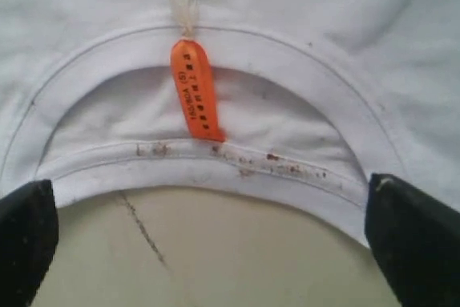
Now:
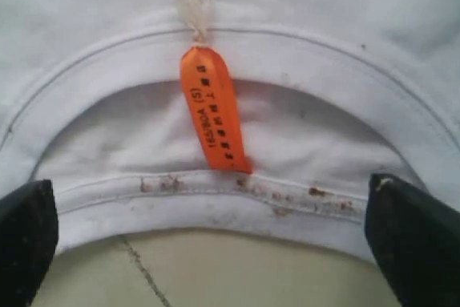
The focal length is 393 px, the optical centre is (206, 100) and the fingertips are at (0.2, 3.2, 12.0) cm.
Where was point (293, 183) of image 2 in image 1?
[255, 149]
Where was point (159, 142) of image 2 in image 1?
[152, 115]
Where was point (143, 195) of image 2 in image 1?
[138, 159]
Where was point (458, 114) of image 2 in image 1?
[380, 99]
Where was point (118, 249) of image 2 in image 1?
[117, 204]
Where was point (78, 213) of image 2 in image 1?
[85, 172]
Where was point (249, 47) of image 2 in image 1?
[224, 42]
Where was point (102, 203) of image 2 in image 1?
[105, 164]
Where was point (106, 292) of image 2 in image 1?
[107, 240]
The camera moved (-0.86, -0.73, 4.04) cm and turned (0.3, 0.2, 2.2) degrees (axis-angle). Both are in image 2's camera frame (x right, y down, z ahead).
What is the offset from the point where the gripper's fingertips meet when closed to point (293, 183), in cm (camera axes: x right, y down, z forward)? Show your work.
Match in image 1: (255, 149)
Lens distortion: small
Without the rotation = (255, 149) rotated by (-0.3, -0.2, -2.2) degrees = (256, 149)
Disparity in x = 256 - 293 = -37 px
Pixels from centre = 256 - 206 = 50 px
Depth = (focal length · move right - pixels from centre · move ahead) / disparity = (393 · (-0.86) - 50 · 4.04) / (-37) = (-337.98 - 202) / (-37) = -539.98 / (-37) = 14.6 cm
Right of the camera = (x - centre x) · depth / focal length = (293 - 206) · 14.6 / 393 = 3.2 cm
Down from the camera = (y - centre y) · depth / focal length = (183 - 100) · 14.6 / 393 = 3.1 cm
Offset = (right, down, depth) - fingertips = (3.2, 3.1, 14.6) - (0.2, 3.2, 12.0) = (3.0, -0.1, 2.6) cm
If I closed now, would that point be between the fingertips? no
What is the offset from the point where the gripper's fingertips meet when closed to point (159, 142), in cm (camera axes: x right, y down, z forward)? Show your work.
Match in image 1: (152, 115)
Lens distortion: small
Without the rotation = (152, 115) rotated by (-0.3, -0.2, -2.2) degrees = (151, 119)
Disparity in y = 119 - 142 = -23 px
Pixels from centre = 119 - 100 = 19 px
Depth = (focal length · move down - pixels from centre · move ahead) / disparity = (393 · (-0.73) - 19 · 4.04) / (-23) = (-286.89 - 76.76) / (-23) = -363.65 / (-23) = 15.8 cm
Right of the camera = (x - centre x) · depth / focal length = (159 - 206) · 15.8 / 393 = -1.9 cm
Down from the camera = (y - centre y) · depth / focal length = (142 - 100) · 15.8 / 393 = 1.7 cm
Offset = (right, down, depth) - fingertips = (-1.9, 1.7, 15.8) - (0.2, 3.2, 12.0) = (-2.1, -1.5, 3.8) cm
If I closed now, would that point be between the fingertips? no
